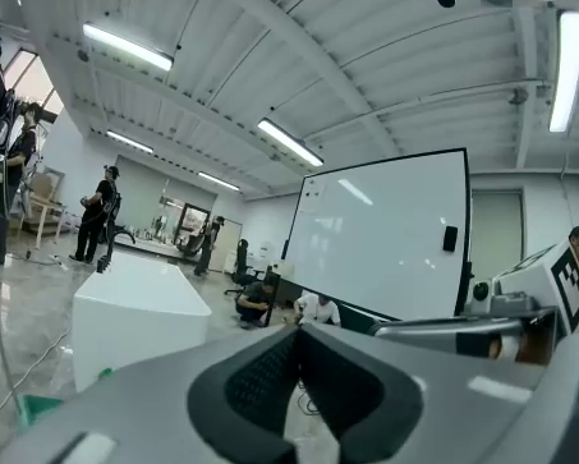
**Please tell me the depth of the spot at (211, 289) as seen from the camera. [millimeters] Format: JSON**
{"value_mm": 3632}

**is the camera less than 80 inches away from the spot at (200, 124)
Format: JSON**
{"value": false}

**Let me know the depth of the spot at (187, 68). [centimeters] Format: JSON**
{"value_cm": 185.4}

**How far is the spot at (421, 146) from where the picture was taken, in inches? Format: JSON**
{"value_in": 86.7}

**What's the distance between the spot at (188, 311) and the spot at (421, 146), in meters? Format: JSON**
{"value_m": 3.113}

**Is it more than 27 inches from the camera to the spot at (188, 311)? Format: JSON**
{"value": true}

